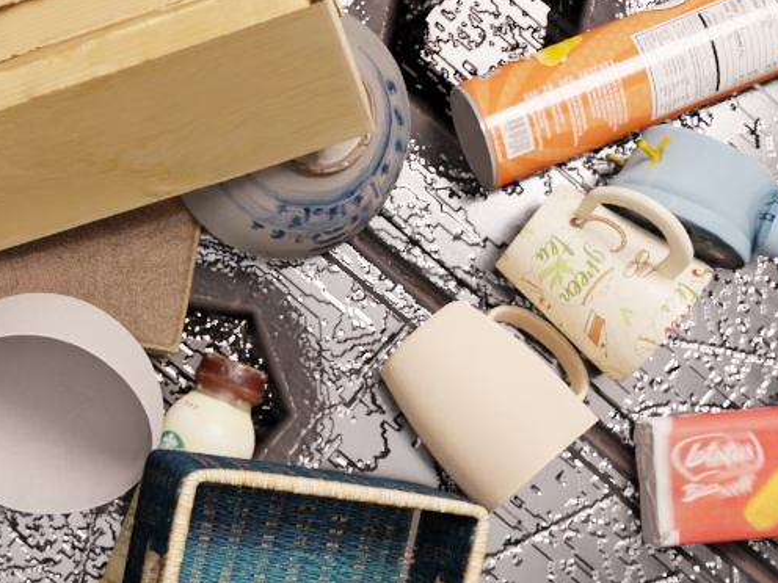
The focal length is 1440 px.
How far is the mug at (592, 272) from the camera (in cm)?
79.6
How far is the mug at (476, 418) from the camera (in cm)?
82.2
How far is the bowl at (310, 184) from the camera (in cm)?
80.0
